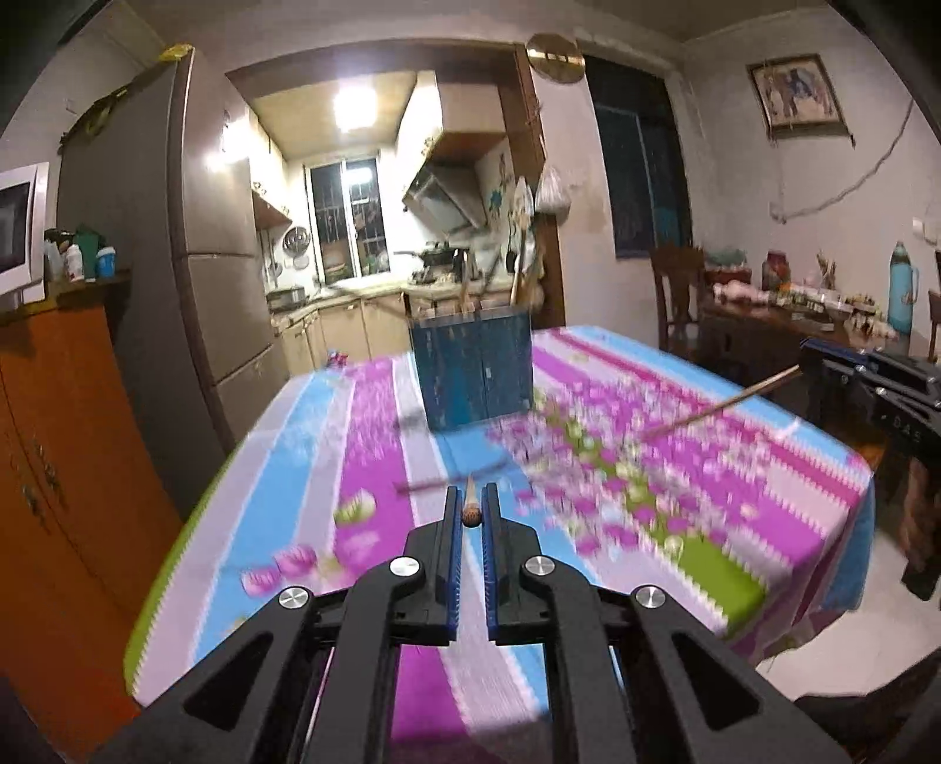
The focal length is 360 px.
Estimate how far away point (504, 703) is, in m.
0.147
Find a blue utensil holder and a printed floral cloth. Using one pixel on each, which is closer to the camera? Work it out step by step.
Blue utensil holder: at (471, 359), depth ≈ 42.8 cm
Printed floral cloth: at (746, 513), depth ≈ 23.8 cm
Depths: 23.8 < 42.8
Closer to the camera: printed floral cloth
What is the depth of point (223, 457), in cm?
83.3
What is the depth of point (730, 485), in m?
0.277
